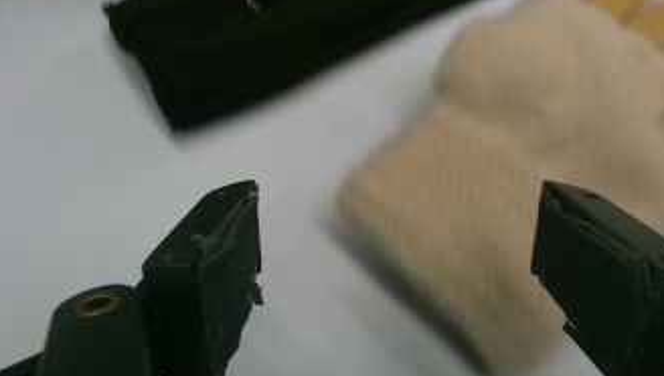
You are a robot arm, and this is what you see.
Of point (310, 178) and point (525, 104), the one farther from the camera is point (310, 178).
Checking point (496, 122) against point (67, 350), the one with less depth is point (67, 350).
In camera coordinates, point (29, 241) has a depth of 157 mm.
In the real scene, point (456, 286) and point (310, 178) are separated by 67 mm, point to point.
The distance between the lens and point (456, 286) is 114 mm.
In camera coordinates, point (21, 136) has a depth of 181 mm.
Measured in 3D, the distance from point (21, 136) to point (67, 350) is 159 mm.
